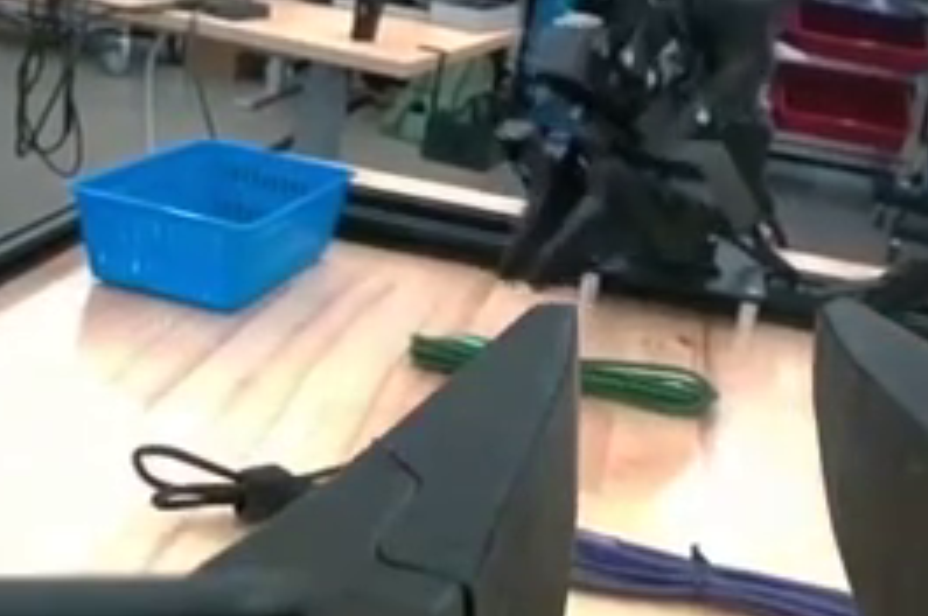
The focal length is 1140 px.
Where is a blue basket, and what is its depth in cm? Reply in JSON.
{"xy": [208, 222], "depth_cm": 60.5}
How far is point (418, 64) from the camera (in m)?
1.87
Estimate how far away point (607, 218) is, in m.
0.61
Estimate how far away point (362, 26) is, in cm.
199.2
